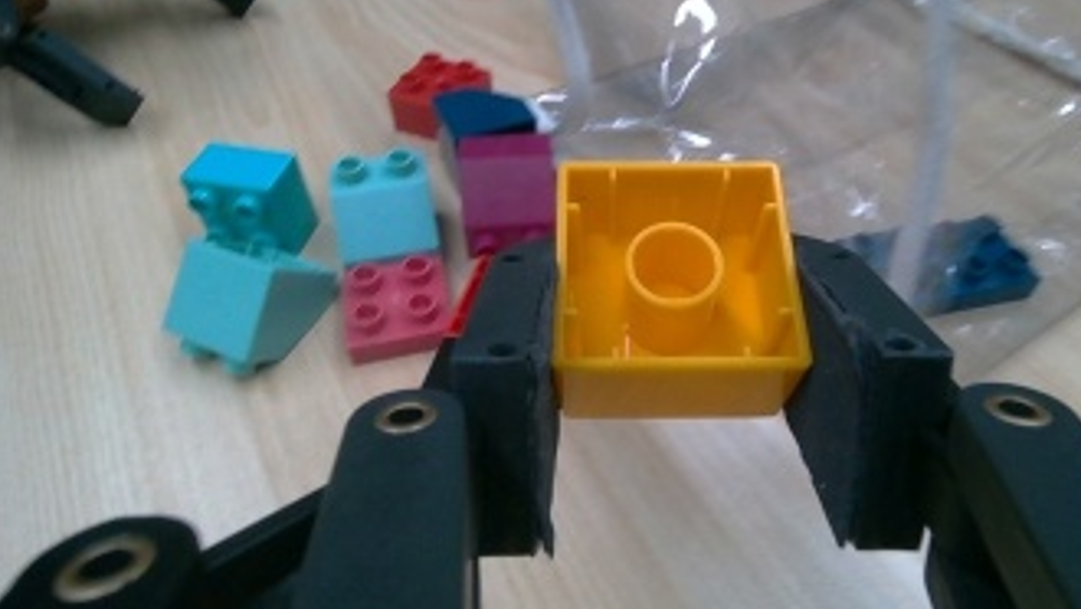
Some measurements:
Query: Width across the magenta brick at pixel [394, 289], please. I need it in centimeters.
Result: 3
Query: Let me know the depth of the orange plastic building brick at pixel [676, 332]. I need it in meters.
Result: 0.10
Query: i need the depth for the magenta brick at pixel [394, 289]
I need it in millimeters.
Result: 226
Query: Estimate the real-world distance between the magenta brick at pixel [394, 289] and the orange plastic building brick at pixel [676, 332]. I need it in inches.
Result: 6
